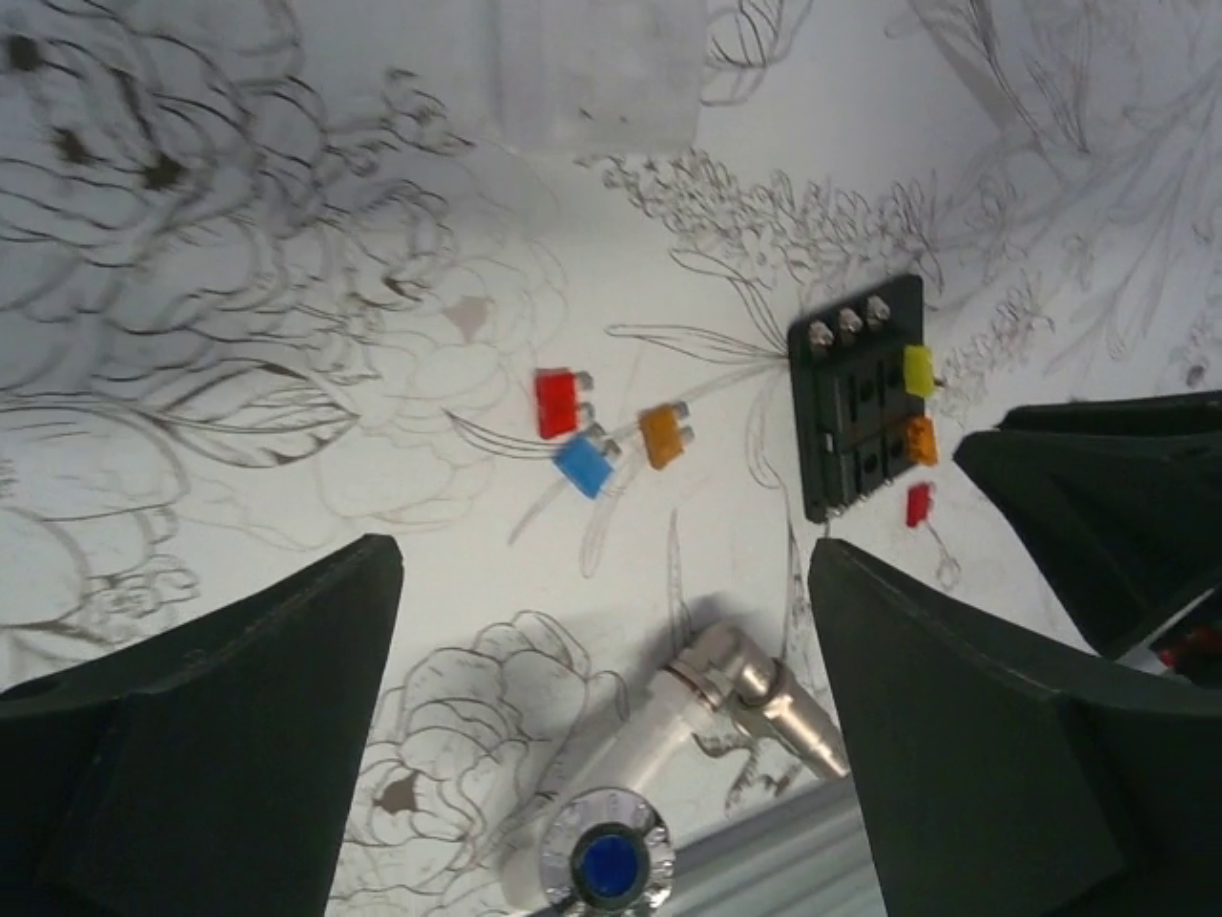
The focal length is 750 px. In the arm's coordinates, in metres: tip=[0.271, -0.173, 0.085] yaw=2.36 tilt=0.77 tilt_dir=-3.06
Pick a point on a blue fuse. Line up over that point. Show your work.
Blue fuse: at (583, 459)
Spot straight below the gripper: (442, 450)
Gap right in the picture: about 0.045 m
Gap up in the picture: about -0.009 m
Picture right, in the arm's axes = (cos(yaw), sin(yaw)) = (cos(2.36), sin(2.36)) = (-0.710, 0.704)
Picture up, in the arm's axes = (-sin(yaw), cos(yaw)) = (-0.704, -0.710)
Move = gap right * picture right + gap up * picture up = 0.045 * (-0.710, 0.704) + (-0.009) * (-0.704, -0.710) = (-0.026, 0.038) m
Goal = tip + move = (0.271, -0.173) + (-0.026, 0.038) = (0.245, -0.135) m
Distance to move = sqrt((-0.026)^2 + 0.038^2) = 0.046 m
Lined up before moving (within 0.02 m)? 0.046 >= 0.02, so no
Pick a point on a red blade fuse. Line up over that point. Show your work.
Red blade fuse: at (562, 409)
Spot straight below the gripper: (442, 450)
Gap right in the picture: about 0.037 m
Gap up in the picture: about 0.008 m
Picture right, in the arm's axes = (cos(yaw), sin(yaw)) = (cos(2.36), sin(2.36)) = (-0.710, 0.704)
Picture up, in the arm's axes = (-sin(yaw), cos(yaw)) = (-0.704, -0.710)
Move = gap right * picture right + gap up * picture up = 0.037 * (-0.710, 0.704) + 0.008 * (-0.704, -0.710) = (-0.032, 0.020) m
Goal = tip + move = (0.271, -0.173) + (-0.032, 0.020) = (0.239, -0.153) m
Distance to move = sqrt((-0.032)^2 + 0.020^2) = 0.038 m
Lined up before moving (within 0.02 m)? 0.038 >= 0.02, so no
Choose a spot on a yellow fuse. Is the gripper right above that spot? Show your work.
Yellow fuse: at (919, 358)
Spot straight below the gripper: (442, 450)
Gap right in the picture: about 0.174 m
Gap up in the picture: about 0.013 m
Picture right, in the arm's axes = (cos(yaw), sin(yaw)) = (cos(2.36), sin(2.36)) = (-0.710, 0.704)
Picture up, in the arm's axes = (-sin(yaw), cos(yaw)) = (-0.704, -0.710)
Move = gap right * picture right + gap up * picture up = 0.174 * (-0.710, 0.704) + 0.013 * (-0.704, -0.710) = (-0.133, 0.113) m
Goal = tip + move = (0.271, -0.173) + (-0.133, 0.113) = (0.138, -0.060) m
Distance to move = sqrt((-0.133)^2 + 0.113^2) = 0.175 m
Lined up (within 0.02 m)? 0.175 >= 0.02, so no
